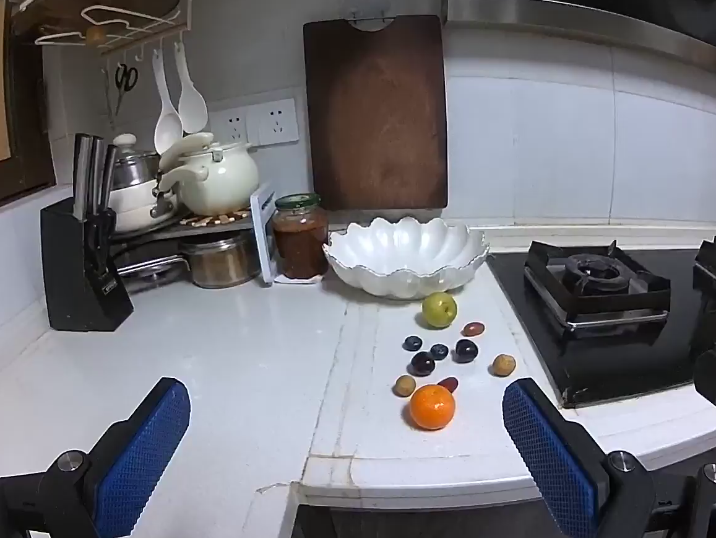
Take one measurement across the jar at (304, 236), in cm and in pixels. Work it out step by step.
Real span ≈ 9.4 cm
Edges: (275, 236), (327, 236)
Span in pixels = 327 - 275 = 52 px
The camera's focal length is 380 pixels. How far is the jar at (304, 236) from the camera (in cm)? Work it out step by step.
Depth = focal length × real span / span in pixels = 380 × 9.4 / 52 = 68.7 cm
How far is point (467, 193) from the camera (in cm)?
75.3
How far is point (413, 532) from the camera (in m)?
0.346
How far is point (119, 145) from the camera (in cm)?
62.5
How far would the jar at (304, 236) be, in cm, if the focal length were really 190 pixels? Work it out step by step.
Depth = focal length × real span / span in pixels = 190 × 9.4 / 52 = 34.3 cm
